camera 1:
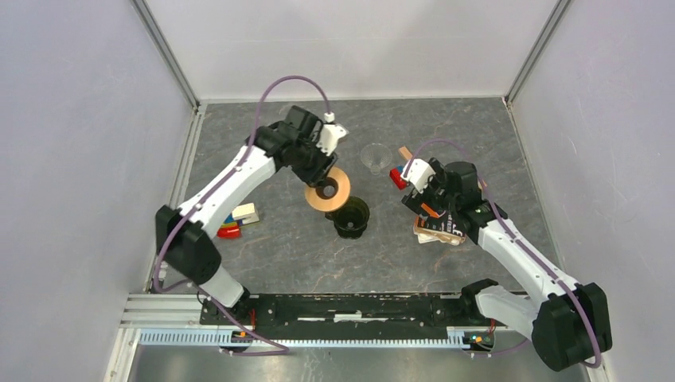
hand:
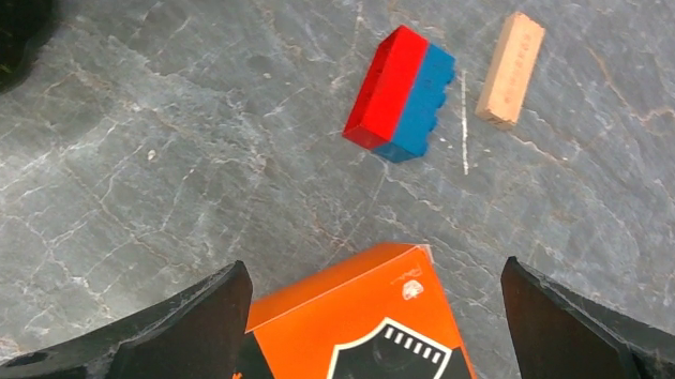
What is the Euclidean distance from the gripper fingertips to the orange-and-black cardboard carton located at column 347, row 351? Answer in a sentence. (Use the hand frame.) The gap from the gripper tips to the orange-and-black cardboard carton located at column 347, row 351 is around 78 mm.
